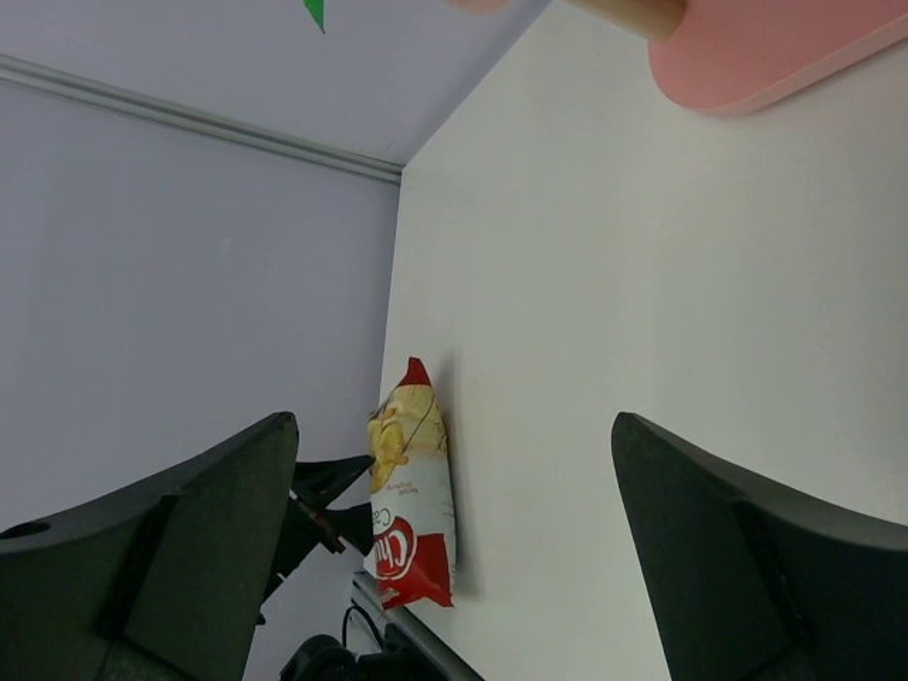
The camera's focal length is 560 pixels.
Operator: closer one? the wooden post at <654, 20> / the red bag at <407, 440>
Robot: the wooden post
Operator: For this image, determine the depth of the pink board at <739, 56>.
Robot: approximately 32.2 cm
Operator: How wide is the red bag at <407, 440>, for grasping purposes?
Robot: approximately 9.0 cm
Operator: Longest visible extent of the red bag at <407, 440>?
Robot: approximately 26.2 cm
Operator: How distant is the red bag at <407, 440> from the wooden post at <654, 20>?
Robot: approximately 46.8 cm
